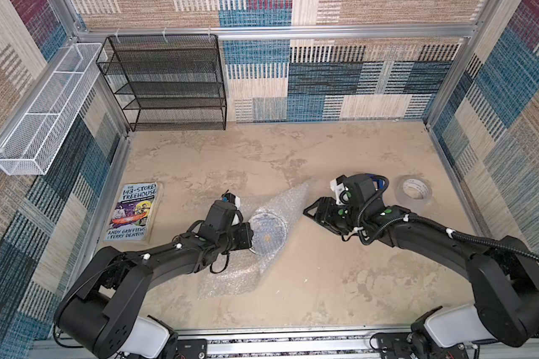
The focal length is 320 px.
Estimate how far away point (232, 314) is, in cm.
81.7
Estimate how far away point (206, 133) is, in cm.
121.7
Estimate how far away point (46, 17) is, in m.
0.843
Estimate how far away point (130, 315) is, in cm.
44.9
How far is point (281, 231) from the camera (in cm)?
88.6
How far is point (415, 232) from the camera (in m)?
0.584
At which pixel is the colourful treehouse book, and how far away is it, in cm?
(135, 204), 99.2 cm
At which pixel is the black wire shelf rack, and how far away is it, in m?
(160, 82), 1.121 m
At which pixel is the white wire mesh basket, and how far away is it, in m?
(36, 140), 0.729 m
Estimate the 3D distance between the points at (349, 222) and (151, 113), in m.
0.836
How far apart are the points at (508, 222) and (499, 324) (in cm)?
55.8
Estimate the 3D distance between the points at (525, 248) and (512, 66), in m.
0.600
